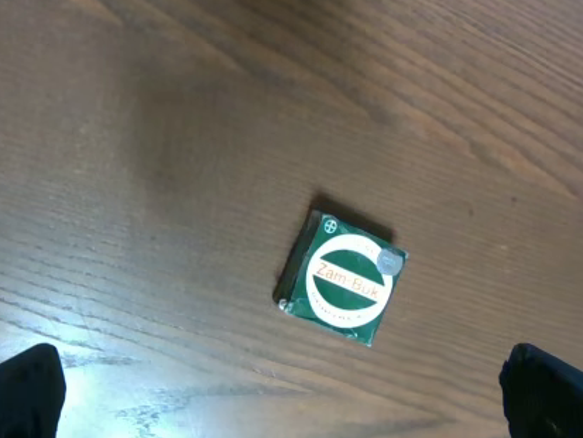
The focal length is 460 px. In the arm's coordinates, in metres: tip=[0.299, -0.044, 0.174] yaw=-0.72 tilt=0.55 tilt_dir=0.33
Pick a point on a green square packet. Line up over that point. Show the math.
Green square packet: pixel (346, 264)
Where the gripper would land: (186, 271)
Gap right in the image ≈ 0.090 m
Gap up in the image ≈ 0.004 m
Image right, in the arm's axes = (cos(yaw), sin(yaw)) = (cos(-0.72), sin(-0.72)) = (0.752, -0.659)
Image up, in the arm's axes = (-sin(yaw), cos(yaw)) = (0.659, 0.752)
Move = gap right × image right + gap up × image up = 0.090 × (0.752, -0.659) + 0.004 × (0.659, 0.752) = (0.070, -0.056) m
Goal = tip + move = (0.299, -0.044) + (0.070, -0.056) = (0.369, -0.100) m
Distance to move = √(0.070² + (-0.056)²) = 0.090 m
Lined up already (within 0.02 m)? 0.090 ≥ 0.02, so no
